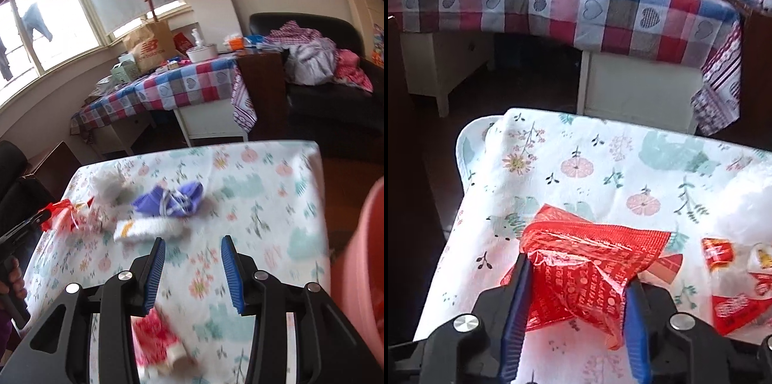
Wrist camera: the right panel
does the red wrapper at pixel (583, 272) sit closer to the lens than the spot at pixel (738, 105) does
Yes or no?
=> Yes.
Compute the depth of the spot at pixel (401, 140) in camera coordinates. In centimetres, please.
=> 43
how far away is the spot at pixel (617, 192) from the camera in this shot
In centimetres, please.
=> 23
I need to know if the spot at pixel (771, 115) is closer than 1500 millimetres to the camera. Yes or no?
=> Yes.
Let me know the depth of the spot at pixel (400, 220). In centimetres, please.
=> 47
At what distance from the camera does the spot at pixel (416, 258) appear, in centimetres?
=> 52
